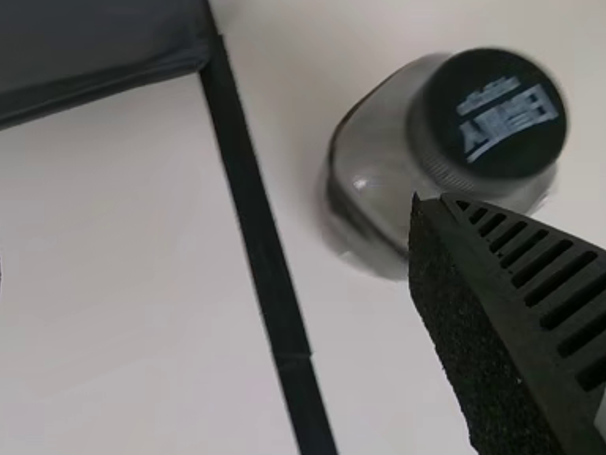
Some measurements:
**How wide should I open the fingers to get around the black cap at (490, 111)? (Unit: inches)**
The estimated width of the black cap at (490, 111) is 1.5 inches.

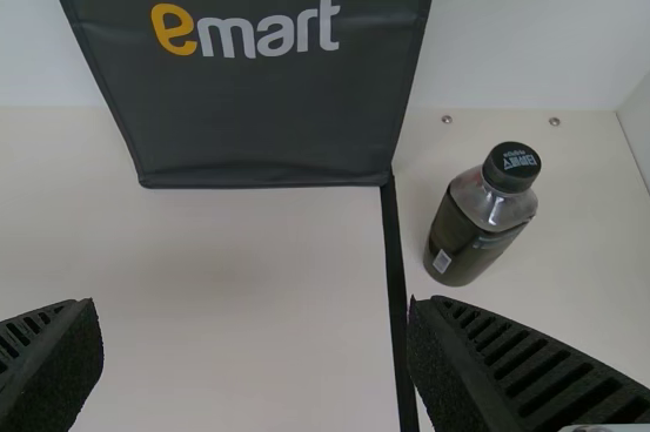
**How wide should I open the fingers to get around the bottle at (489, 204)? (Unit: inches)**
The estimated width of the bottle at (489, 204) is 2.8 inches.

